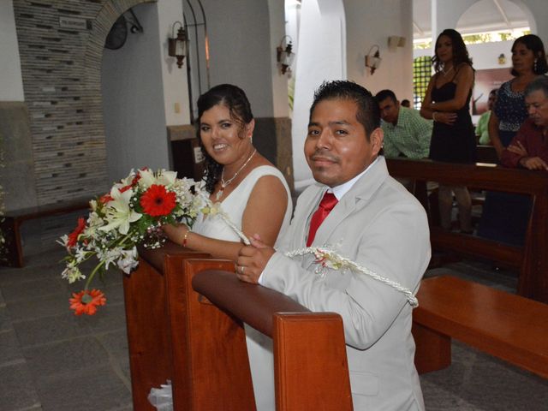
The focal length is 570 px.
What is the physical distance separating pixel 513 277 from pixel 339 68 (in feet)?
24.1

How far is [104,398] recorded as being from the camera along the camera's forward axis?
2910 mm

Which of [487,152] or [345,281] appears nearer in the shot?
[345,281]

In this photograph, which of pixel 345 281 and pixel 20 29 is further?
pixel 20 29

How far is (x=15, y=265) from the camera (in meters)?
5.56

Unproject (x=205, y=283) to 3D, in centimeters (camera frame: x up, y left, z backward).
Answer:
(-18, 16, -134)

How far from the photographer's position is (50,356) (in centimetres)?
345

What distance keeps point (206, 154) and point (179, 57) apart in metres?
5.06

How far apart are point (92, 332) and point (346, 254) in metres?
2.86

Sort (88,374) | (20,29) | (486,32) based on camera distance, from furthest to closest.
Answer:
1. (486,32)
2. (20,29)
3. (88,374)

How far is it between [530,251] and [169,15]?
538 centimetres

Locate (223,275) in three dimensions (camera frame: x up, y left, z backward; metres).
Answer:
(-0.16, 0.12, -1.35)

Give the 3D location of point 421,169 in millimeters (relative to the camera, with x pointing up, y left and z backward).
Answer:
(283, -1176, -4566)

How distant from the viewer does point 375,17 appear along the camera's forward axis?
38.1ft

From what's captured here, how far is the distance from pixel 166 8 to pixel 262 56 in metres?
2.29

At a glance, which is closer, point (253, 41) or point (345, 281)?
point (345, 281)

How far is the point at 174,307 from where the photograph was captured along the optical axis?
1.63 m

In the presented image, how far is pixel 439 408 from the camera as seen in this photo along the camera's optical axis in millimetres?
2688

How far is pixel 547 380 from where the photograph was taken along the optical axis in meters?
2.90

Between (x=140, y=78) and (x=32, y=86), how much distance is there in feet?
5.64

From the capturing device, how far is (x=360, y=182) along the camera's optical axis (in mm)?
1492

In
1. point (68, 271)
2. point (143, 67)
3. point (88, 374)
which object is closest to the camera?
point (68, 271)

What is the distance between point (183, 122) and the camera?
759 cm
